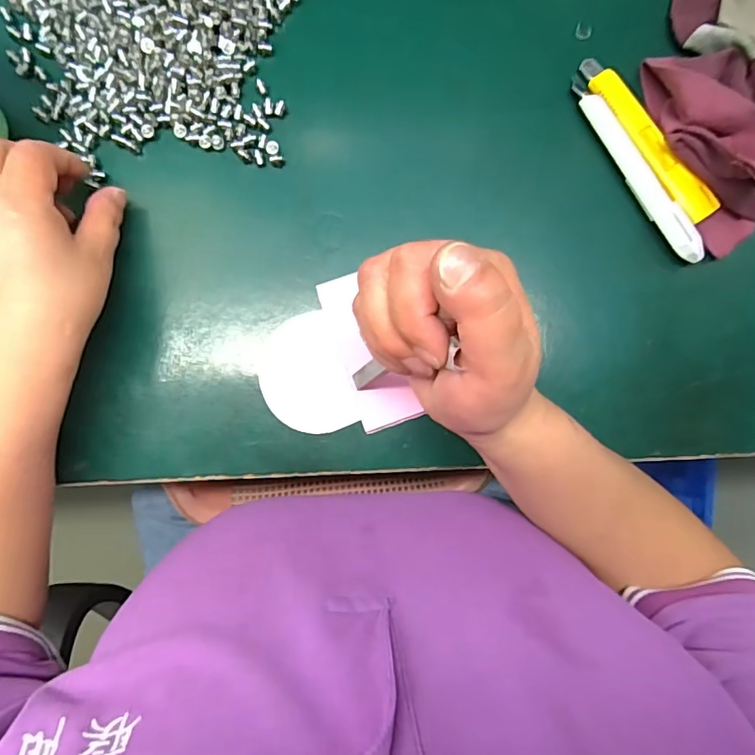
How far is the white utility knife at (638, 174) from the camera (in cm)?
31.5
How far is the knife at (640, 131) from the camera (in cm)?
31.6
